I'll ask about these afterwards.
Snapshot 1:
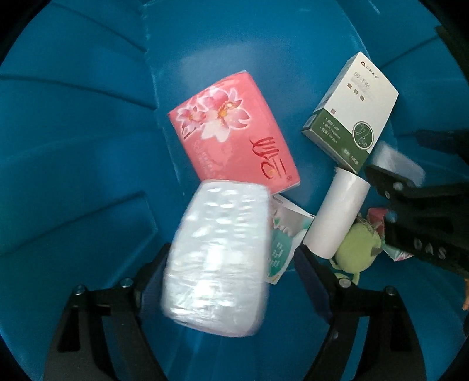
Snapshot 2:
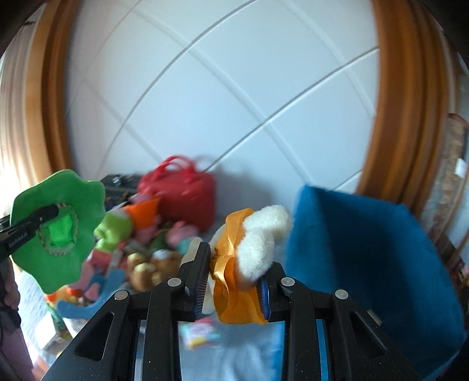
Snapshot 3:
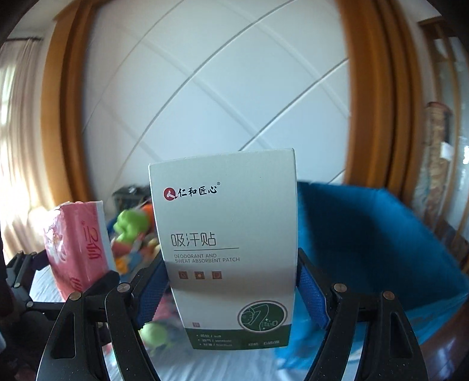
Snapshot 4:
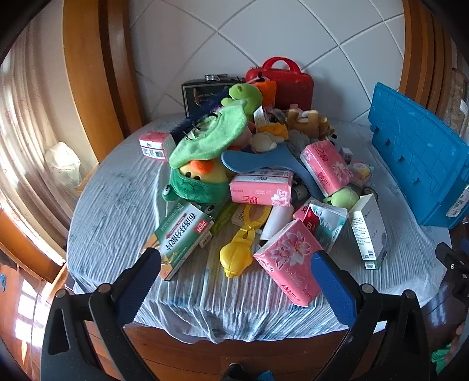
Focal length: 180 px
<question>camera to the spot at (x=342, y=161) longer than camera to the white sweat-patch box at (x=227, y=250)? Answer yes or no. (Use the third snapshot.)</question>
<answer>yes</answer>
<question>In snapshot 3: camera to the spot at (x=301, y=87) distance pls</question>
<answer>~67.9 cm</answer>
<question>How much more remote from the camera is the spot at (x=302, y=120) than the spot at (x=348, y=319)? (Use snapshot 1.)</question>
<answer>~11.0 cm</answer>
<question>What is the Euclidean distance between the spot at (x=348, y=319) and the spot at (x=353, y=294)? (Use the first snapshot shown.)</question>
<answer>~1.6 cm</answer>
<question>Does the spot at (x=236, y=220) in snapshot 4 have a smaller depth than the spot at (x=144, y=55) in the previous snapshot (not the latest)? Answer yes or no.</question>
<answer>yes</answer>
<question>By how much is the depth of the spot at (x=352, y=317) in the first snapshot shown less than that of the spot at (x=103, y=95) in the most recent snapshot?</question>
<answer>53.3 cm</answer>
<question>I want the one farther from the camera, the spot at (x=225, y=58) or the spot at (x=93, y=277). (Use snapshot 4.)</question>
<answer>the spot at (x=225, y=58)</answer>
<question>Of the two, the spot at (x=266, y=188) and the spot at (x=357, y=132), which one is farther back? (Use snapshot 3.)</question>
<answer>the spot at (x=357, y=132)</answer>
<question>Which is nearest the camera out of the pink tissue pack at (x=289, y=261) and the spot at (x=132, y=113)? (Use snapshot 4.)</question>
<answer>the pink tissue pack at (x=289, y=261)</answer>
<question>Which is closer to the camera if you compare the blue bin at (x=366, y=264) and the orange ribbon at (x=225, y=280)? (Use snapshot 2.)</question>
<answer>the orange ribbon</answer>
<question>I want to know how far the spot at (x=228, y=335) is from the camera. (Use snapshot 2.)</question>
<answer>~37.2 cm</answer>
